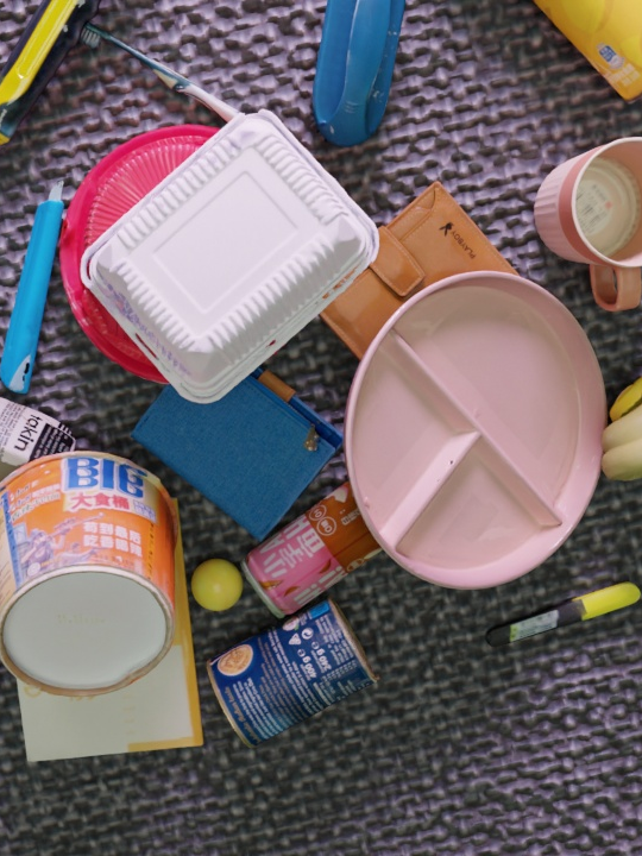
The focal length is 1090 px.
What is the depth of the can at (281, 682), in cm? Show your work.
Opposite edges: (221, 708), (356, 640)
Real size ≈ 11.6 cm
Apparent size = √((356 − 221)² + (708 − 640)²) = 151 px
Depth = focal length × real size ÷ apparent size = 1090 × 11.6 ÷ 151 = 83.7 cm
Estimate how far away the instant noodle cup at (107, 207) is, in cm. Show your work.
Opposite edges: (192, 124), (141, 378)
Real size ≈ 18.4 cm
Apparent size = √((192 − 141)² + (378 − 124)²) = 259 px
Depth = focal length × real size ÷ apparent size = 1090 × 18.4 ÷ 259 = 77.4 cm
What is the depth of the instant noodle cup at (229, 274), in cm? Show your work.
Opposite edges: (133, 342), (327, 171)
Real size ≈ 16.9 cm
Apparent size = √((327 − 133)² + (342 − 171)²) = 259 px
Depth = focal length × real size ÷ apparent size = 1090 × 16.9 ÷ 259 = 71.1 cm
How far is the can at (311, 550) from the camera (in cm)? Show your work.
Opposite edges: (255, 590), (361, 515)
Real size ≈ 9.9 cm
Apparent size = √((361 − 255)² + (590 − 515)²) = 130 px
Depth = focal length × real size ÷ apparent size = 1090 × 9.9 ÷ 130 = 83.0 cm
